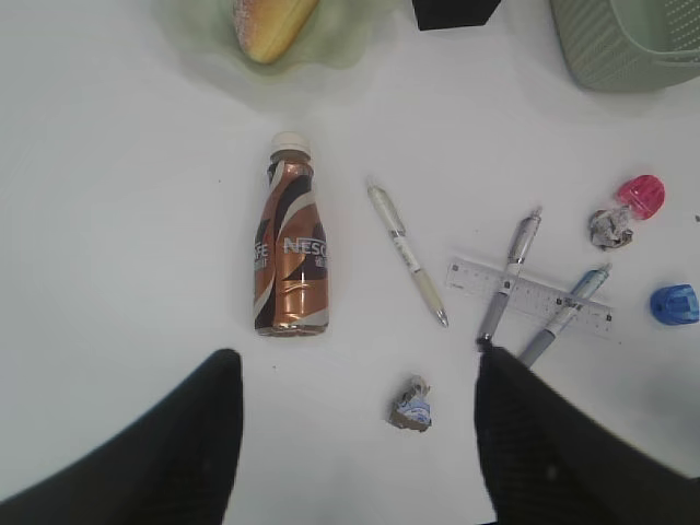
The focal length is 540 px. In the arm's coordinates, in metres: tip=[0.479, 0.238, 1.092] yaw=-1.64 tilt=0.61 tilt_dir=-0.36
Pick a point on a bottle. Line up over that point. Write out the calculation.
Bottle: at (290, 306)
Spot straight below the gripper: (273, 366)
Gap right in the image ~ 0.007 m
Gap up in the image ~ 0.043 m
Image right, in the arm's axes = (cos(yaw), sin(yaw)) = (cos(-1.64), sin(-1.64)) = (-0.069, -0.998)
Image up, in the arm's axes = (-sin(yaw), cos(yaw)) = (0.998, -0.069)
Move = gap right * image right + gap up * image up = 0.007 * (-0.069, -0.998) + 0.043 * (0.998, -0.069) = (0.042, -0.010) m
Target = tip + move = (0.479, 0.238) + (0.042, -0.010) = (0.521, 0.228) m
Length of the move = sqrt(0.042**2 + (-0.010)**2) = 0.043 m
Lined up before moving (within 0.02 m)? 0.043 >= 0.02, so no
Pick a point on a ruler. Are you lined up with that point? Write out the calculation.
Ruler: at (536, 300)
Spot straight below the gripper: (273, 366)
Gap right in the image ~ 0.232 m
Gap up in the image ~ 0.061 m
Image right, in the arm's axes = (cos(yaw), sin(yaw)) = (cos(-1.64), sin(-1.64)) = (-0.069, -0.998)
Image up, in the arm's axes = (-sin(yaw), cos(yaw)) = (0.998, -0.069)
Move = gap right * image right + gap up * image up = 0.232 * (-0.069, -0.998) + 0.061 * (0.998, -0.069) = (0.045, -0.236) m
Target = tip + move = (0.479, 0.238) + (0.045, -0.236) = (0.524, 0.002) m
Length of the move = sqrt(0.045**2 + (-0.236)**2) = 0.240 m
Lined up (within 0.02 m)? 0.240 >= 0.02, so no
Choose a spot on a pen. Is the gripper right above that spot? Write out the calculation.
Pen: at (380, 199)
Spot straight below the gripper: (273, 366)
Gap right in the image ~ 0.086 m
Gap up in the image ~ 0.144 m
Image right, in the arm's axes = (cos(yaw), sin(yaw)) = (cos(-1.64), sin(-1.64)) = (-0.069, -0.998)
Image up, in the arm's axes = (-sin(yaw), cos(yaw)) = (0.998, -0.069)
Move = gap right * image right + gap up * image up = 0.086 * (-0.069, -0.998) + 0.144 * (0.998, -0.069) = (0.138, -0.096) m
Target = tip + move = (0.479, 0.238) + (0.138, -0.096) = (0.617, 0.142) m
Length of the move = sqrt(0.138**2 + (-0.096)**2) = 0.168 m
Lined up (within 0.02 m)? 0.168 >= 0.02, so no
